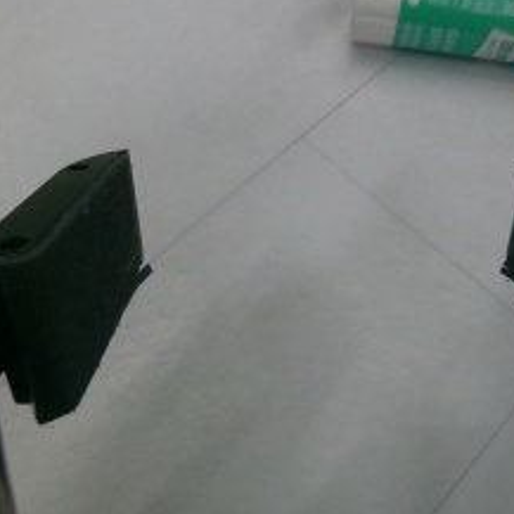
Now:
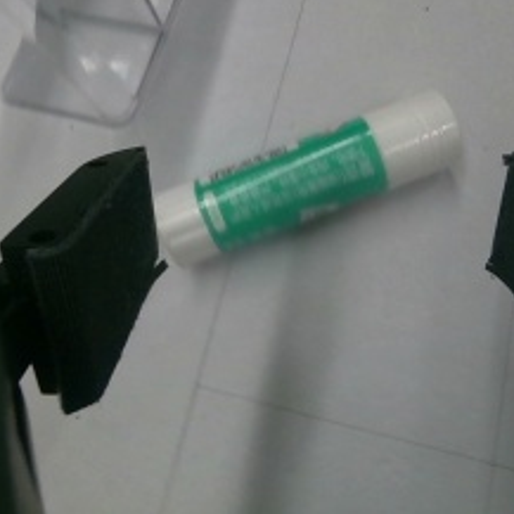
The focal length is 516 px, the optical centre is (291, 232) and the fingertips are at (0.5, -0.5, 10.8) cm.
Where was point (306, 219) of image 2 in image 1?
[486, 51]
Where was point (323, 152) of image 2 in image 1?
out of view
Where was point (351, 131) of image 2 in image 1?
out of view
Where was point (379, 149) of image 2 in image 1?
out of view
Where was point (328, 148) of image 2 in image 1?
out of view
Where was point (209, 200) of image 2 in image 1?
out of view
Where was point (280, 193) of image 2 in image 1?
out of view
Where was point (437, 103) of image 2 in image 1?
out of view
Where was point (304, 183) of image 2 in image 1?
[513, 0]
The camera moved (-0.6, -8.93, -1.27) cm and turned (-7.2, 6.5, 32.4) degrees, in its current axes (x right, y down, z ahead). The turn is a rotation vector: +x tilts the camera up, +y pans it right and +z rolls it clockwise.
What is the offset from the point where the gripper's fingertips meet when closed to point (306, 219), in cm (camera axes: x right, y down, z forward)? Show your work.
Match in image 1: (486, 51)
Lens distortion: small
With the camera's turn undone = (486, 51) rotated by (7.2, -6.5, -32.4) degrees = (286, -82)
Disparity in y = -82 - 219 = -301 px
Pixels from centre = -82 - 232 = -314 px
Depth = (focal length * move down - pixels from centre * move ahead) / disparity = (516 * (-8.93) - (-314) * (-1.27)) / (-301) = (-4607.88 - 398.78) / (-301) = -5006.66 / (-301) = 16.6 cm
Right of the camera = (x - centre x) * depth / focal length = (306 - 291) * 16.6 / 516 = 0.5 cm
Down from the camera = (y - centre y) * depth / focal length = (219 - 232) * 16.6 / 516 = -0.4 cm
From the fingertips = (right, down, depth) - fingertips = (0.5, -0.4, 16.6) - (0.5, -0.5, 10.8) = (0.0, 0.1, 5.8) cm
Is that point where the fingertips would close? no
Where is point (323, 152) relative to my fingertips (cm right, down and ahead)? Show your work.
Match in image 1: out of view, so can't triangulate
Depth ~ 15.4 cm
Right of the camera = (x - centre x) * depth / focal length = (323 - 291) * 15.4 / 516 = 1.0 cm
Down from the camera = (y - centre y) * depth / focal length = (152 - 232) * 15.4 / 516 = -2.4 cm
From the fingertips = (right, down, depth) - fingertips = (1.0, -2.4, 15.4) - (0.5, -0.5, 10.8) = (0.5, -1.9, 4.6) cm
Is that point where the fingertips would close? no
